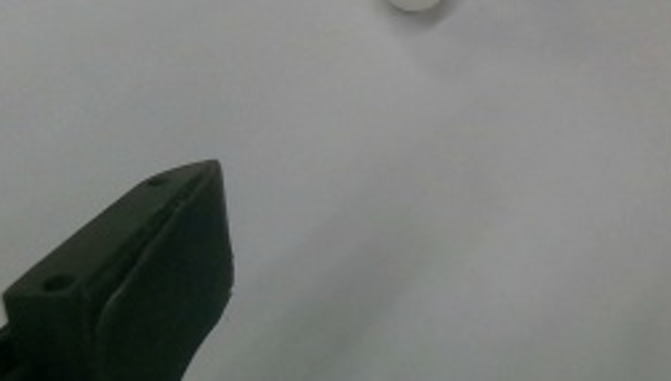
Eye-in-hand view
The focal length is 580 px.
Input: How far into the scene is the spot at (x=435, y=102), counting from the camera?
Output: 18.7 cm
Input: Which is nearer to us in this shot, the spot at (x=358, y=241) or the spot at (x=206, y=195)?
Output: the spot at (x=206, y=195)
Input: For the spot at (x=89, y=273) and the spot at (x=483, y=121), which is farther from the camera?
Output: the spot at (x=483, y=121)
